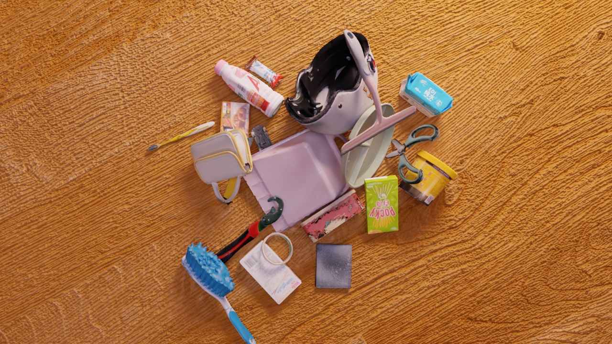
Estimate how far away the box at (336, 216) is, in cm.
115.2
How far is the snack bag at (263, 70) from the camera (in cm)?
118.3
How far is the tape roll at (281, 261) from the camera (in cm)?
116.5
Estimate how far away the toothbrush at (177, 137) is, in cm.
117.4
